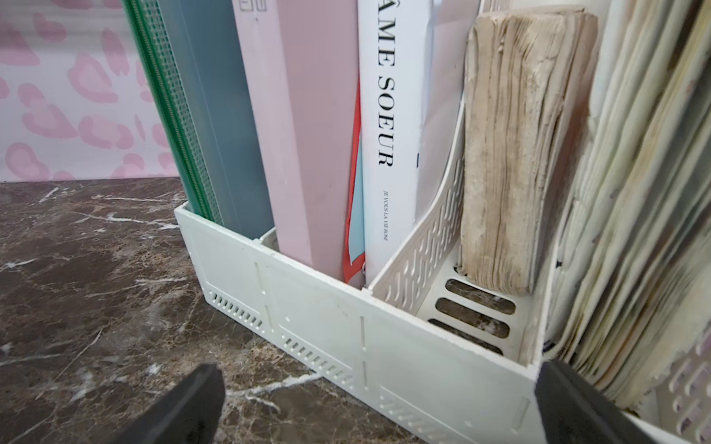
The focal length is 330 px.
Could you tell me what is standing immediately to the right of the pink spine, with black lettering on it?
A white book

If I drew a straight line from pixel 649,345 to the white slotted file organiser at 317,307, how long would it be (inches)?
7.2 inches.

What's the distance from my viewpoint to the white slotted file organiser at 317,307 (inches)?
7.7 inches.

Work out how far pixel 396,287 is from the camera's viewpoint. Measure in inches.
8.2 inches.

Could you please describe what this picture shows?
A white plastic organiser holding upright books and worn stacks of paper stands on a dark marbled surface, with a pink heart-patterned backdrop behind it.

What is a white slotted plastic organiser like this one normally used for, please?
Keeping books and papers upright

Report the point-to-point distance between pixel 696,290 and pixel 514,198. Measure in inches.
4.1 inches.

